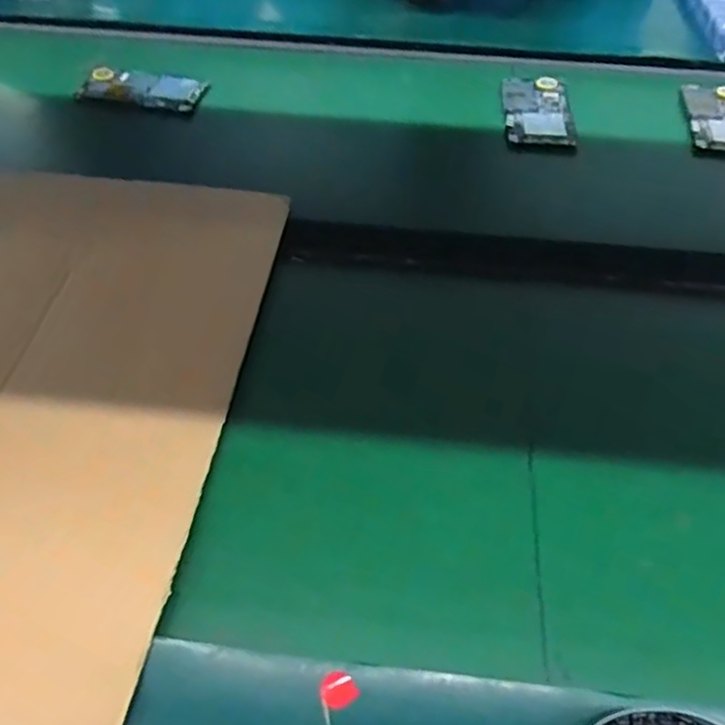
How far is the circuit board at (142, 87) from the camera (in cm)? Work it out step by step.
Edges: (84, 81), (202, 98)
True span ≈ 11.8 cm
Span in the image = √((202 − 84)² + (98 − 81)²) = 119 px
Focal length ≈ 680 px
Depth = focal length × true span ÷ span in the image = 680 × 11.8 ÷ 119 = 67.4 cm
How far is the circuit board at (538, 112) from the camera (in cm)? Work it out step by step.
Edges: (503, 112), (571, 112)
True span ≈ 6.7 cm
Span in the image = 571 − 503 = 68 px
Depth = focal length × true span ÷ span in the image = 680 × 6.7 ÷ 68 = 67.0 cm
